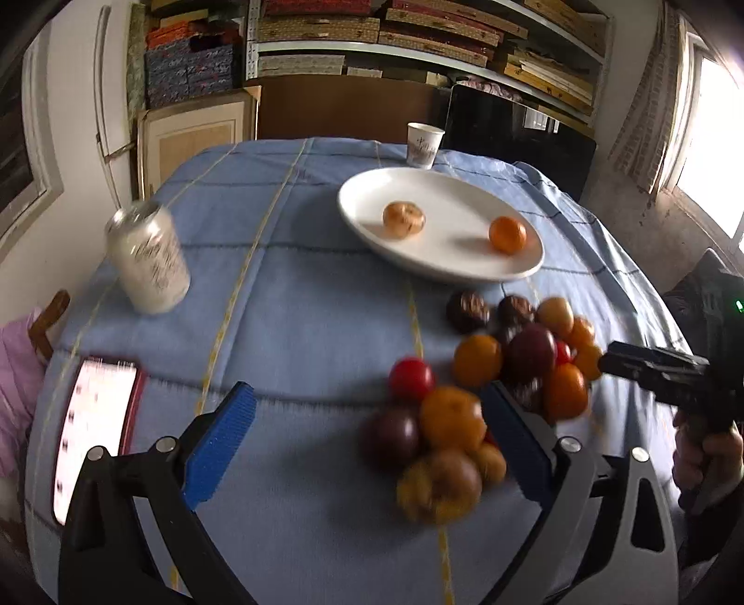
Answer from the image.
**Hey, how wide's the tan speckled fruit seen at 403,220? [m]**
roughly 0.046m

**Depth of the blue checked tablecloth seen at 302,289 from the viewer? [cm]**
25.0cm from the camera.

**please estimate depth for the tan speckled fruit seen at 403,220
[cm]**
It's roughly 28.3cm from the lens.

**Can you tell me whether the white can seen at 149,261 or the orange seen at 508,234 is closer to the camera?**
The white can is nearer.

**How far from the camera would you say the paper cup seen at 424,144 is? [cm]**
The paper cup seen at 424,144 sits about 46.9cm away.

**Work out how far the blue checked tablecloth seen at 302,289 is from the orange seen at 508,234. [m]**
~0.235m

